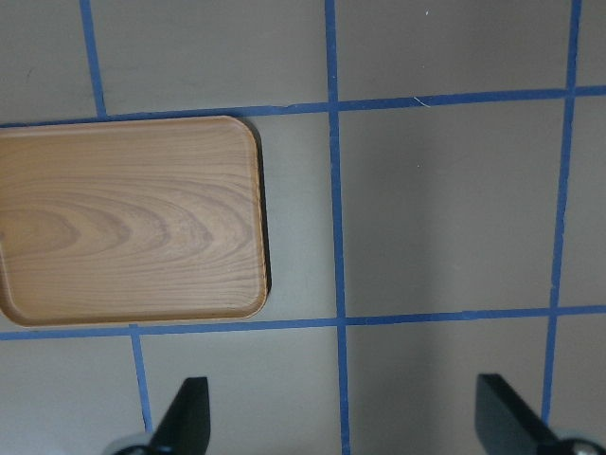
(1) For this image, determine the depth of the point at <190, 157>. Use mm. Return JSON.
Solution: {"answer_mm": 469}
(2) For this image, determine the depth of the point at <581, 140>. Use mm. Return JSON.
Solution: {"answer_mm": 458}
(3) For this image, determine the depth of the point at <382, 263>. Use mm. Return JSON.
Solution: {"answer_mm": 492}
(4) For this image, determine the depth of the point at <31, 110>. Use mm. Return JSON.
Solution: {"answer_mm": 461}
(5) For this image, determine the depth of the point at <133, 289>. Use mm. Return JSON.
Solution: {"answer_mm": 503}
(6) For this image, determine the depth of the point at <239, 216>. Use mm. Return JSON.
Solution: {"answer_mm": 482}
